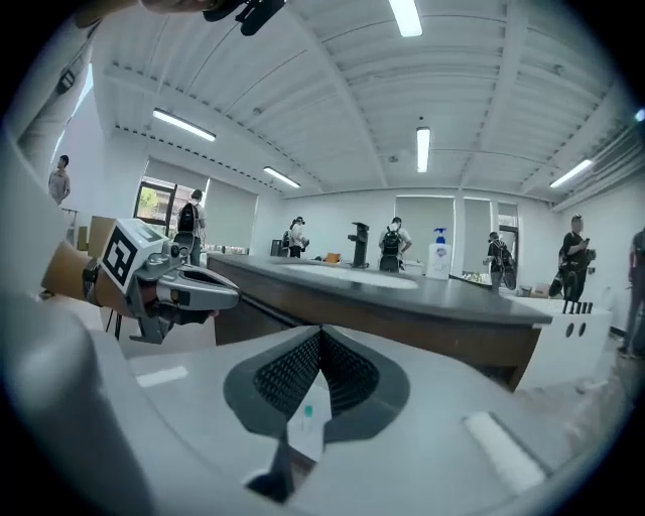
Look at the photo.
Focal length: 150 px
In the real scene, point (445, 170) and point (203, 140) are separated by 5.5 m, point to point.
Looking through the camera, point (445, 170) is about 2.7 m away.
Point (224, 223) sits 4.2 m from the camera.
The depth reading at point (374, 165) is 3.2 m.
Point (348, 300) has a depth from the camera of 0.2 m.
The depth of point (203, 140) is 2.4 m.
